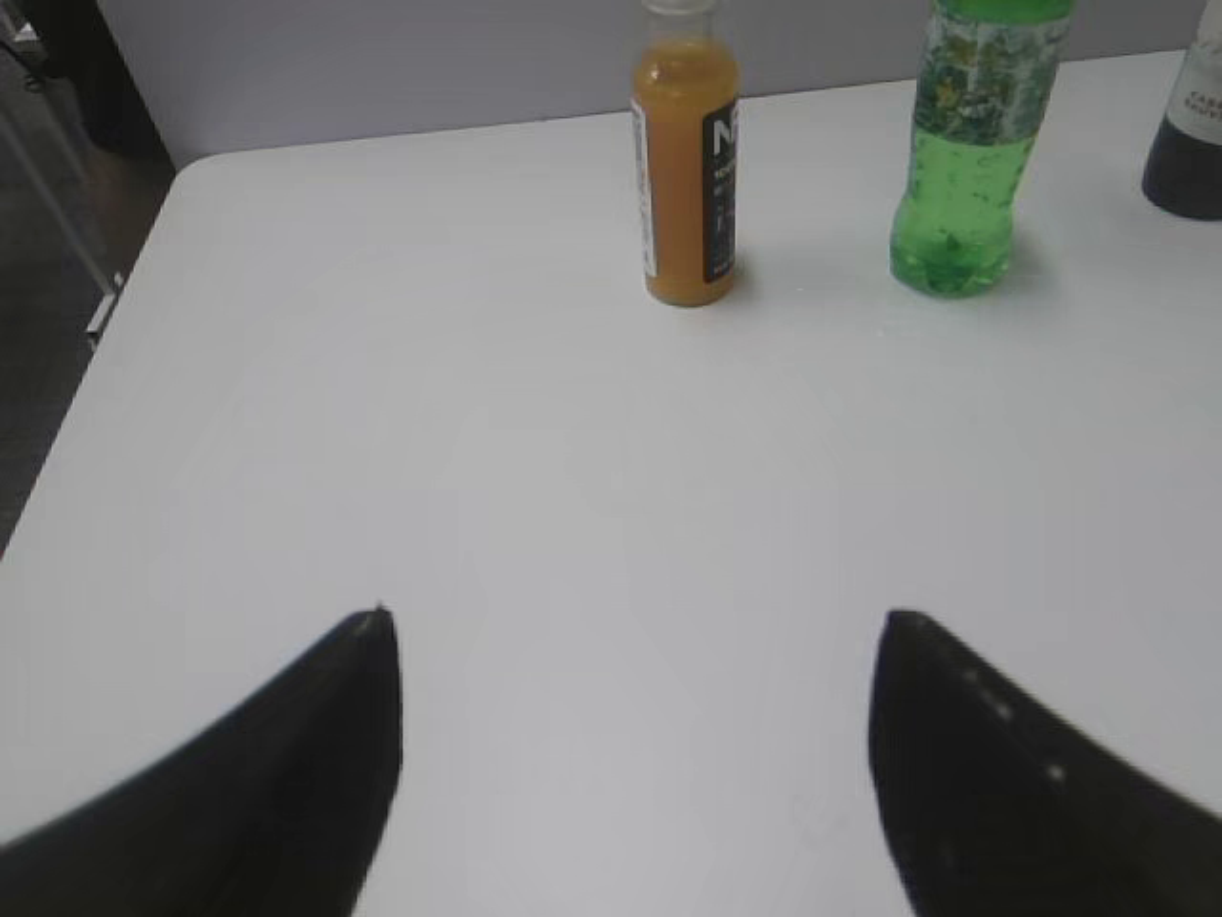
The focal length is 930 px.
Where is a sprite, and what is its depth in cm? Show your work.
Location: (972, 155)
Endpoints: (911, 130), (1029, 153)
Apparent size = √((1029 − 911)² + (153 − 130)²) = 120 px
Real size ≈ 5.1 cm
Distance from the camera = focal length × real size / apparent size = 930 × 5.1 / 120 = 39.5 cm
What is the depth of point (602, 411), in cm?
43.2
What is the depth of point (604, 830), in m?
0.303
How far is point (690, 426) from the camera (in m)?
0.423
